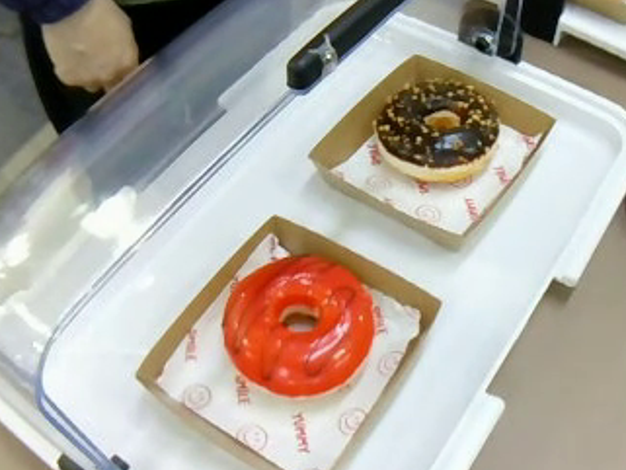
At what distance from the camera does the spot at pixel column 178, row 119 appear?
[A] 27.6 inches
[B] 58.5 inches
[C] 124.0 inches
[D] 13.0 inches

D

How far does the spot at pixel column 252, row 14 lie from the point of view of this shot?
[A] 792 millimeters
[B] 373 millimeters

B

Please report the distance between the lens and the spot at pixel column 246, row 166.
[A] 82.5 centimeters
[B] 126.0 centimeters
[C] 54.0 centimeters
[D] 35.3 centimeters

C

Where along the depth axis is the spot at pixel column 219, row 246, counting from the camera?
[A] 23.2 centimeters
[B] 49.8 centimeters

B

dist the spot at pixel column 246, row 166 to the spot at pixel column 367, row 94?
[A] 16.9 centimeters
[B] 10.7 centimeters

B

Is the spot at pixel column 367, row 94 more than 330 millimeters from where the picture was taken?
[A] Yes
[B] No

A

